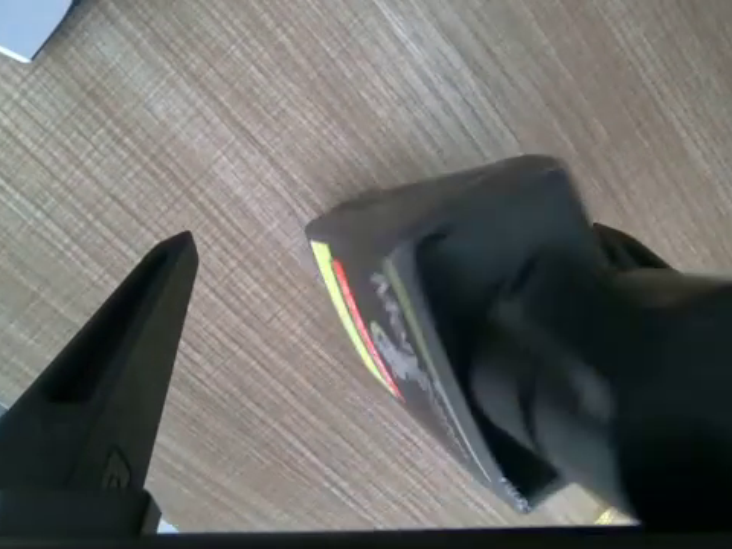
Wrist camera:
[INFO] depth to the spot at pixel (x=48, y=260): 6 inches
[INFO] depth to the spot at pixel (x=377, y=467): 8 inches
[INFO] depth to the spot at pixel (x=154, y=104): 6 inches
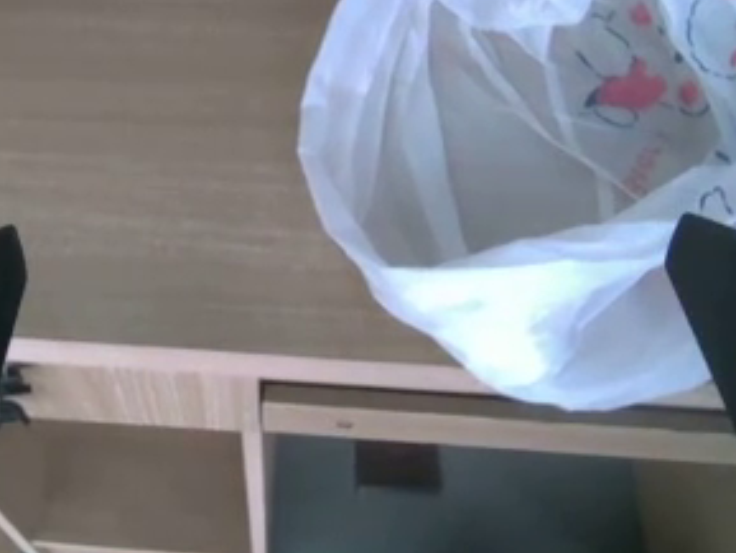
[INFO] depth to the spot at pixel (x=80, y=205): 19 inches
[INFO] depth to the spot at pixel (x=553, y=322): 16 inches
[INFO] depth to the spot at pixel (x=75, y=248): 18 inches
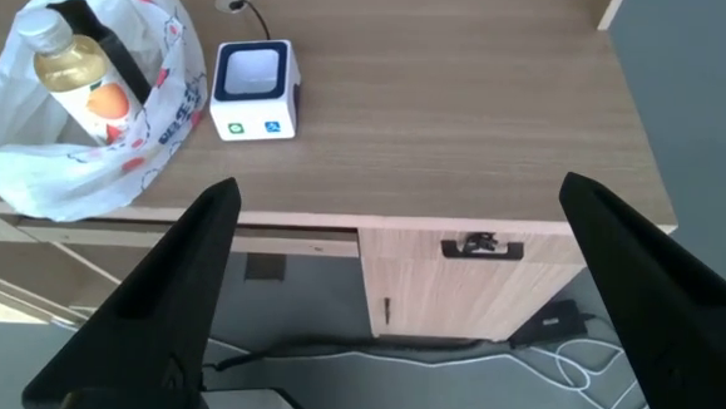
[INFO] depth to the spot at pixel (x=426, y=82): 22 inches
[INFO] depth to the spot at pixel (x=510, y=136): 20 inches
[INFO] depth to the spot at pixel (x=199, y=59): 22 inches
